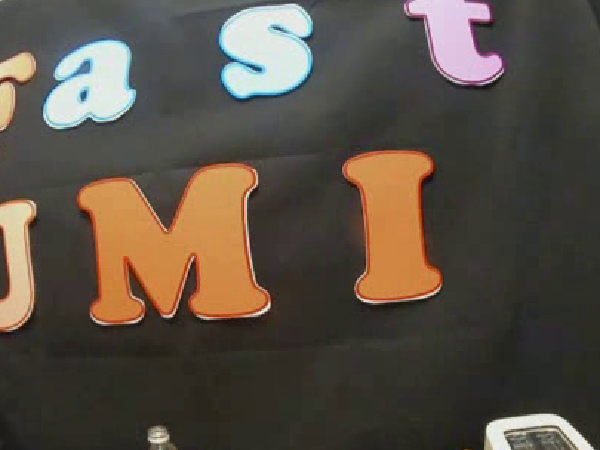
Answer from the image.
From the lens, point (138, 85) is about 97.2 centimetres away.
Looking through the camera, point (8, 54) is about 101.9 centimetres away.
The z-distance from the camera to point (153, 277) is 89.1 centimetres.
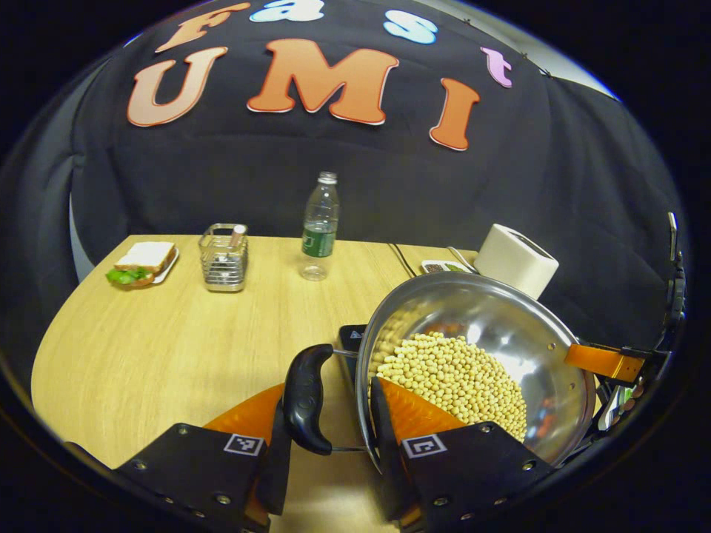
From the lens, the pot at (511, 333) is about 22.4 centimetres away.
Looking through the camera, the table at (155, 355) is about 22.7 centimetres away.
The z-distance from the camera to the bottle at (319, 225) is 41.8 centimetres.
